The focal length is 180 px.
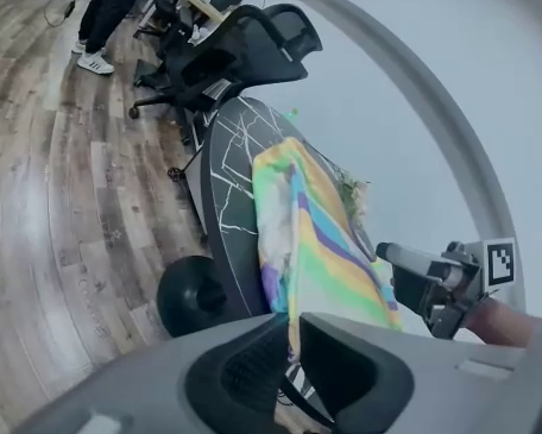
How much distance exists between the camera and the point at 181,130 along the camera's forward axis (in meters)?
1.222

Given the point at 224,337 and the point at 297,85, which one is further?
the point at 297,85

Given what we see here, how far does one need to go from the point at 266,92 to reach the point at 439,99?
1182 millimetres

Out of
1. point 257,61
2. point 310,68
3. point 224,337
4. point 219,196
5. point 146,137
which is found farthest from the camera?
point 310,68

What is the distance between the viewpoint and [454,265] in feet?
0.498

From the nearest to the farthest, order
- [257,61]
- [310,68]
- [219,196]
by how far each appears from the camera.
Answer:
[219,196]
[257,61]
[310,68]

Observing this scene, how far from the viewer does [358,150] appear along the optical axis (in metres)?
0.983

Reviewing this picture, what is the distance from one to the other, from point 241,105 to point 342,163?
3.017 feet

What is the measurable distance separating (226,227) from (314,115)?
1.228 m

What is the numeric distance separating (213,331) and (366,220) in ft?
3.607

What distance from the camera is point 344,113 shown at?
99.9 cm

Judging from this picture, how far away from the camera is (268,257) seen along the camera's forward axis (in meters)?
0.134

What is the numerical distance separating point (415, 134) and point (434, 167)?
0.712 feet

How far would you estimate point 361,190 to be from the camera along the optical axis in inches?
20.80

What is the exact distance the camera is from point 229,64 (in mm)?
758

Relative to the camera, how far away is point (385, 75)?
83.1 cm

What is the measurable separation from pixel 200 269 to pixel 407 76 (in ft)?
5.262

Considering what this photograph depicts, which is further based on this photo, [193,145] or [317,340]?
[193,145]

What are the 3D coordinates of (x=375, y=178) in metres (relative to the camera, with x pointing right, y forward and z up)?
(0.609, 0.950, 0.232)

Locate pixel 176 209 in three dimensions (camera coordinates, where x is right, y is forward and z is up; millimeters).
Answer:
(-509, 924, 41)

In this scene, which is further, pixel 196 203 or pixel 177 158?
pixel 177 158

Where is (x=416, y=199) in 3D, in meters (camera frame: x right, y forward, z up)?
(0.827, 0.838, 0.111)

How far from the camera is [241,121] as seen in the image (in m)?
0.238
